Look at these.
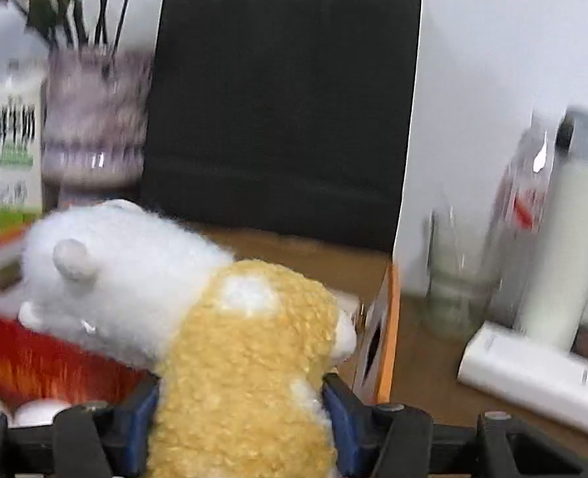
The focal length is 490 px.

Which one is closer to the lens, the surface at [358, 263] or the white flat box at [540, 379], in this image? The white flat box at [540, 379].
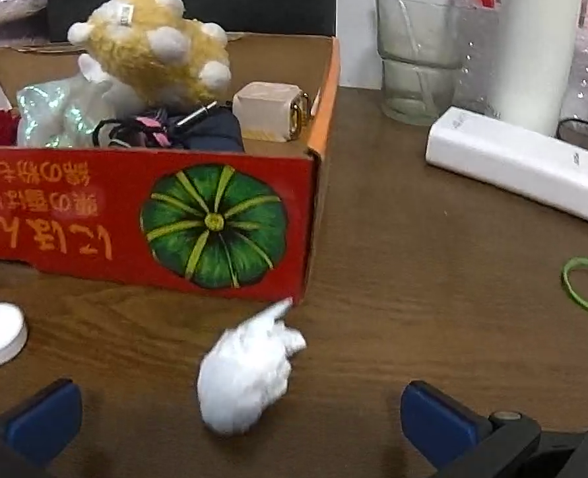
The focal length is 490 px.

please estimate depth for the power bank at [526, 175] Approx. 0.300 m.
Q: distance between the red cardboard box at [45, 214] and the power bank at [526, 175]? Approx. 0.286 m.
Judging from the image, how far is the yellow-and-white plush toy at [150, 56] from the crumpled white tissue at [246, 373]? Approx. 0.175 m.
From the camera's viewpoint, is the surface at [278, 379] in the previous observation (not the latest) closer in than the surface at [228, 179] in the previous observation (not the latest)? Yes.
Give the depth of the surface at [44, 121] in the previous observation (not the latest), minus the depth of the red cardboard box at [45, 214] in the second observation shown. 0.293 m.
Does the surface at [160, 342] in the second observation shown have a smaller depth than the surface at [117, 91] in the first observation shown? Yes.
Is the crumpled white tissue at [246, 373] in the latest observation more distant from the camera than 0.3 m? No.
